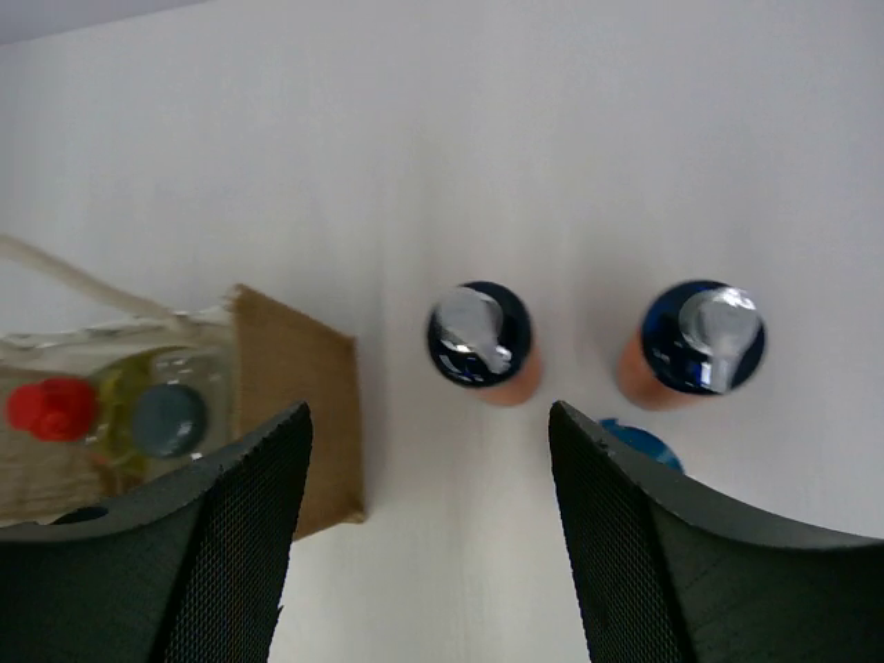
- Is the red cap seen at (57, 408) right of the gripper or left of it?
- Left
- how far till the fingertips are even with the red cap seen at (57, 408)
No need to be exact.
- 0.05 metres
